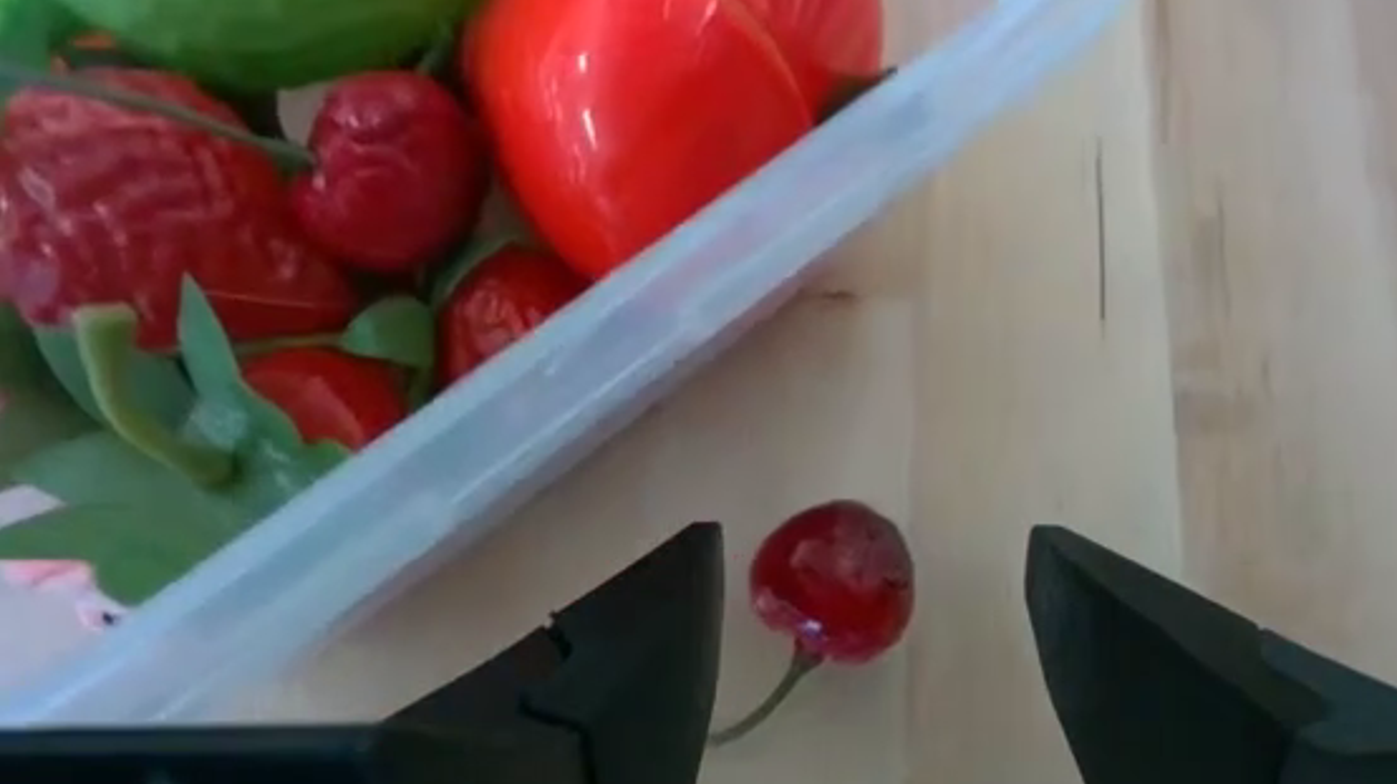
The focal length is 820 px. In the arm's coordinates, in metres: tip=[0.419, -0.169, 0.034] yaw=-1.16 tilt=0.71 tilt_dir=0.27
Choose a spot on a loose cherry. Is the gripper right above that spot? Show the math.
Loose cherry: at (835, 581)
Going straight down, the gripper lands at: (871, 566)
Gap right in the picture ~ -0.005 m
Gap up in the picture ~ -0.002 m
Picture right, in the arm's axes = (cos(yaw), sin(yaw)) = (cos(-1.16), sin(-1.16)) = (0.399, -0.917)
Picture up, in the arm's axes = (-sin(yaw), cos(yaw)) = (0.917, 0.399)
Move = gap right * picture right + gap up * picture up = -0.005 * (0.399, -0.917) + (-0.002) * (0.917, 0.399) = (-0.004, 0.004) m
Goal = tip + move = (0.419, -0.169) + (-0.004, 0.004) = (0.415, -0.165) m
Distance to move = sqrt((-0.004)**2 + 0.004**2) = 0.006 m
Lined up (within 0.02 m)? 0.006 < 0.02, so yes
